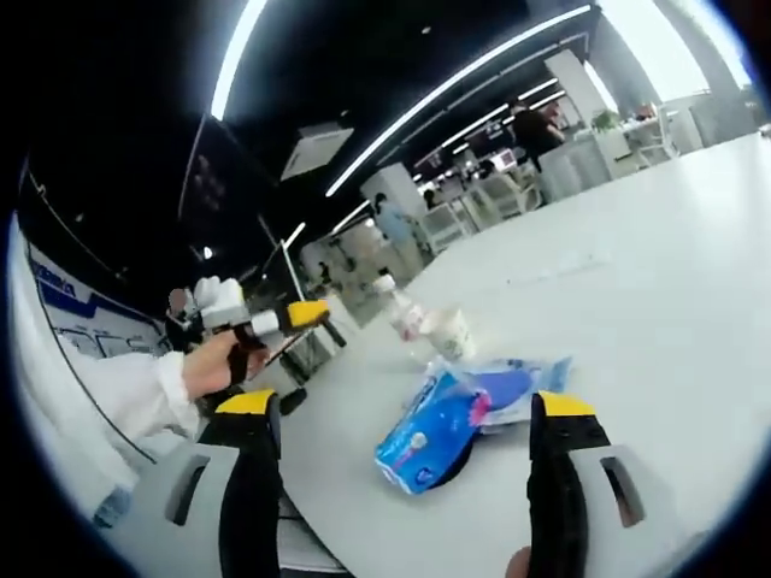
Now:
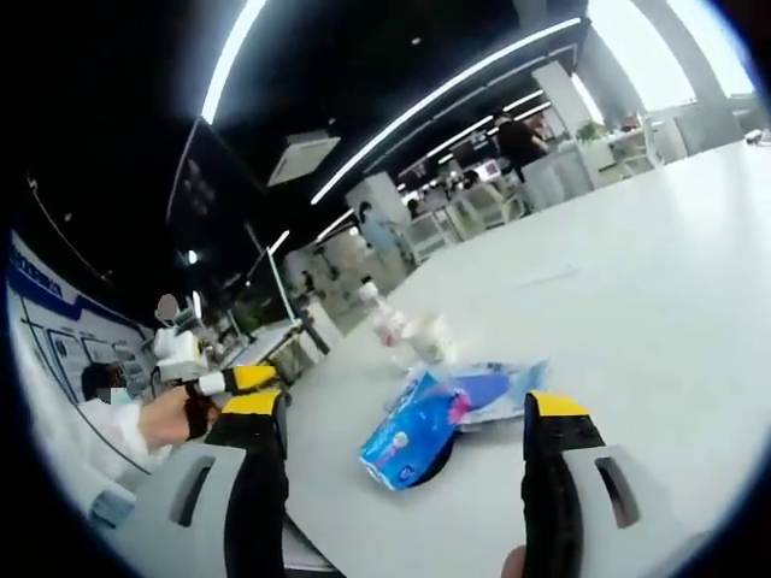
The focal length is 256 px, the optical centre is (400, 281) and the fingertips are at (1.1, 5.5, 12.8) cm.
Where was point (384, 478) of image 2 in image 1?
[401, 481]
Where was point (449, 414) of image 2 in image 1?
[470, 415]
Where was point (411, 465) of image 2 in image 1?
[428, 467]
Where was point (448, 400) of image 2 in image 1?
[469, 399]
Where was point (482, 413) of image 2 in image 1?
[503, 414]
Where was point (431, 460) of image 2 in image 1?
[451, 463]
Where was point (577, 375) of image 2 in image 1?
[600, 373]
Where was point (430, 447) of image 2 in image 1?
[449, 449]
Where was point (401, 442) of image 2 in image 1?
[419, 443]
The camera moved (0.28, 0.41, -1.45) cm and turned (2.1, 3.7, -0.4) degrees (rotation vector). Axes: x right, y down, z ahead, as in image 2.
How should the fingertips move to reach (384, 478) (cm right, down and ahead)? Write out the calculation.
Match in image 1: (401, 481)
Lens distortion: too large to triangulate
Depth ≈ 21.0 cm
Right of the camera ≈ -1.6 cm
Down from the camera ≈ 20.8 cm
From the fingertips = (right, down, depth) - fingertips = (-1.6, 20.8, 21.0) - (1.1, 5.5, 12.8) = (-2.7, 15.3, 8.2) cm
Between the fingers? no
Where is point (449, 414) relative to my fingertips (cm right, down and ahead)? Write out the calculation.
Match in image 1: (470, 415)
Lens distortion: too large to triangulate
Depth ≈ 24.8 cm
Right of the camera ≈ 5.4 cm
Down from the camera ≈ 14.6 cm
From the fingertips = (right, down, depth) - fingertips = (5.4, 14.6, 24.8) - (1.1, 5.5, 12.8) = (4.3, 9.1, 12.0) cm
Between the fingers? no
